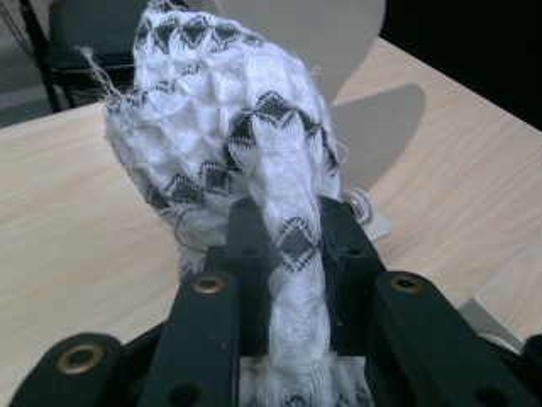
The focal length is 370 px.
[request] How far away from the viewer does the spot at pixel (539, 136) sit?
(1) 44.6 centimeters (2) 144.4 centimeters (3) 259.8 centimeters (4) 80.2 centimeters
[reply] (1) 44.6 centimeters
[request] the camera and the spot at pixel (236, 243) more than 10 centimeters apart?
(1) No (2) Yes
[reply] (1) No
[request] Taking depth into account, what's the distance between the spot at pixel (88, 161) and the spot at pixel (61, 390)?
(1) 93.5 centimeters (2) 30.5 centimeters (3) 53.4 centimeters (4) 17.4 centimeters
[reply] (2) 30.5 centimeters
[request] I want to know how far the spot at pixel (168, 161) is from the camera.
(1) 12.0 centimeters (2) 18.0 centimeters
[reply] (1) 12.0 centimeters
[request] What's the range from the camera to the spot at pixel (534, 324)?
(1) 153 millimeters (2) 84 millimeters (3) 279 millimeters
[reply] (3) 279 millimeters
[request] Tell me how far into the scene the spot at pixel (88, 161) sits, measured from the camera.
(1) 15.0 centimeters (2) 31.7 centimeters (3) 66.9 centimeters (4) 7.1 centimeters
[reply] (2) 31.7 centimeters
